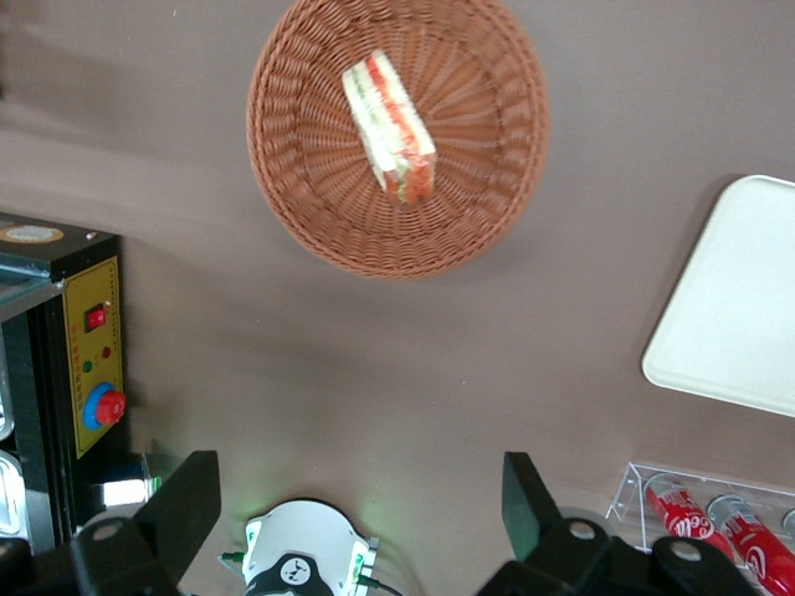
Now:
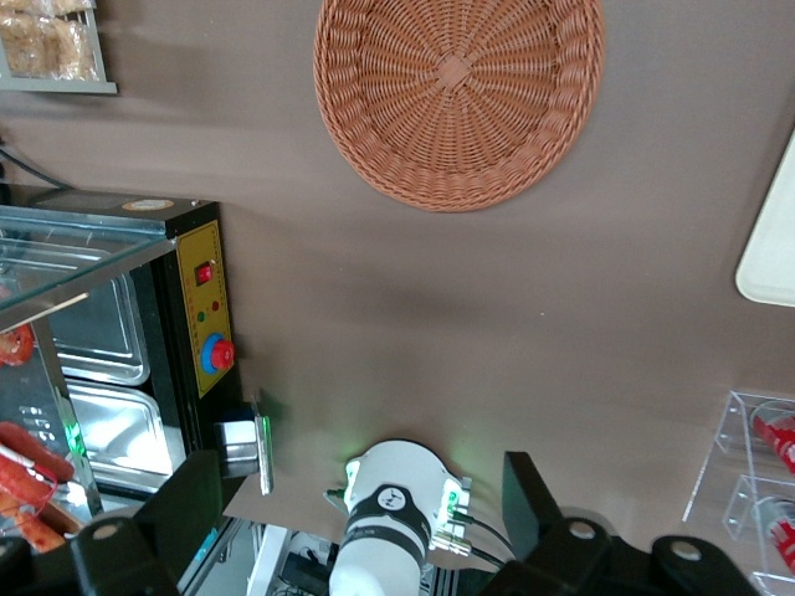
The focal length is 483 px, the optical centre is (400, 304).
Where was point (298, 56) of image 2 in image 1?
[230, 93]
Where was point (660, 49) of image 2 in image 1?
[594, 147]
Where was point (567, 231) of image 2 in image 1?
[494, 305]
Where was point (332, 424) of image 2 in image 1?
[233, 480]
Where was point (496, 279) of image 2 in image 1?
[421, 346]
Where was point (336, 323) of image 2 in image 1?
[247, 376]
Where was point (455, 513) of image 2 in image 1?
[360, 577]
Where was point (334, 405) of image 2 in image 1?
[238, 461]
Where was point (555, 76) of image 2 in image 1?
[497, 157]
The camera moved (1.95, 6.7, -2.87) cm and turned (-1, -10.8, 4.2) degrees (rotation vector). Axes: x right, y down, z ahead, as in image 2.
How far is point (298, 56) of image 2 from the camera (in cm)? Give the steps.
In image 1: (230, 93)
Lens distortion: small
Without the rotation = (230, 93) rotated by (1, 10.8, -4.2) degrees = (312, 103)
Parallax in y = 103 - 56 = 47 px
Pixels from centre = 103 - 304 = -201 px
Depth = (focal length * move down - pixels from centre * move ahead) / parallax = (483 * 6.7 - (-201) * (-2.87)) / 47 = (3236.1 - 576.87) / 47 = 2659.23 / 47 = 56.6 cm
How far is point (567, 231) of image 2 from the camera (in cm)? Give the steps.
In image 1: (494, 305)
Lens distortion: small
Without the rotation = (494, 305) rotated by (1, 10.8, -4.2) degrees = (593, 286)
Parallax in y = 286 - 231 = 55 px
Pixels from centre = 286 - 304 = -18 px
Depth = (focal length * move down - pixels from centre * move ahead) / parallax = (483 * 6.7 - (-18) * (-2.87)) / 55 = (3236.1 - 51.66) / 55 = 3184.44 / 55 = 57.9 cm
